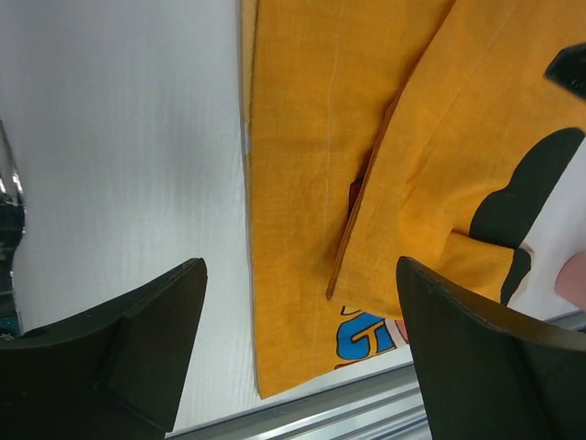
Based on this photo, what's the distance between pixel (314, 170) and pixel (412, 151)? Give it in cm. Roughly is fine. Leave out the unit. 8
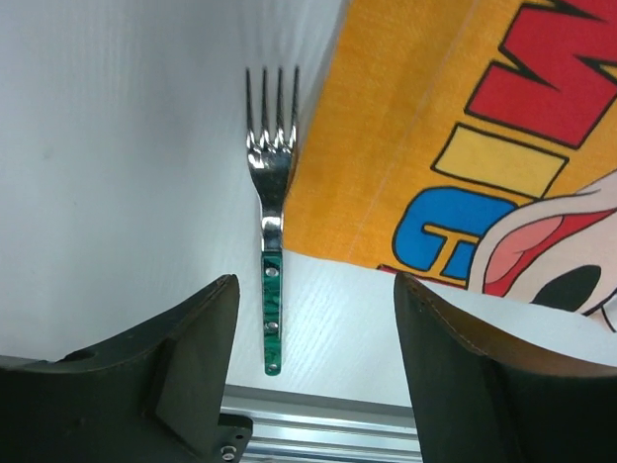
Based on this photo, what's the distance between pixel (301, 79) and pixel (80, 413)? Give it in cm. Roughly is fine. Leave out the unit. 15
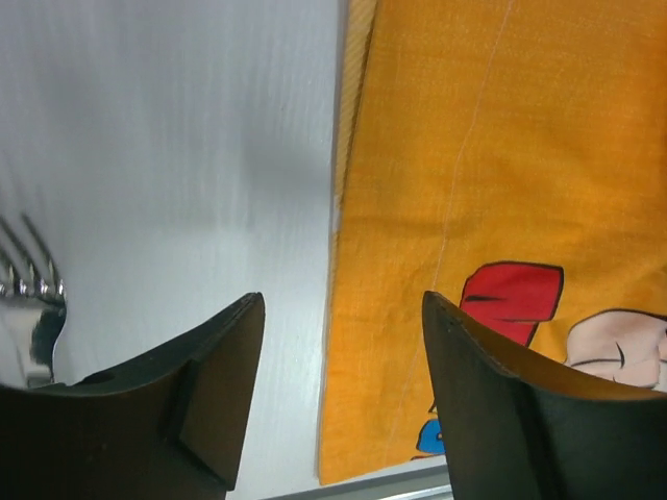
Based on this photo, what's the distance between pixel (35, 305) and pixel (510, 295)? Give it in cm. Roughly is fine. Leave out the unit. 22
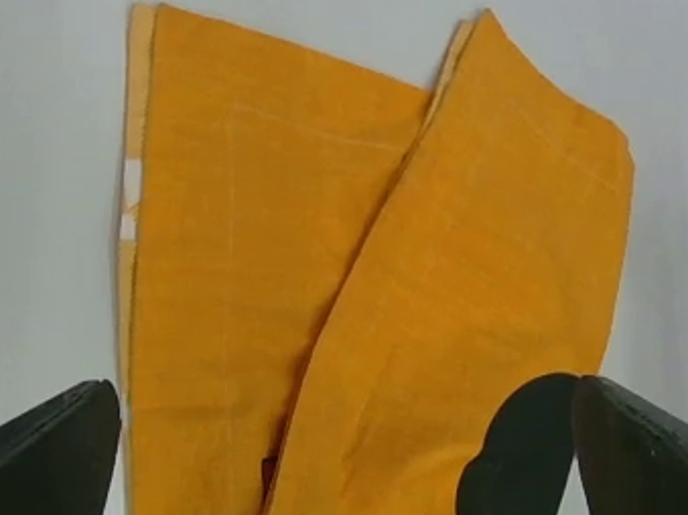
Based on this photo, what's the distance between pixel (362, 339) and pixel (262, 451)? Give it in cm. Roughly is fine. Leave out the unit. 9
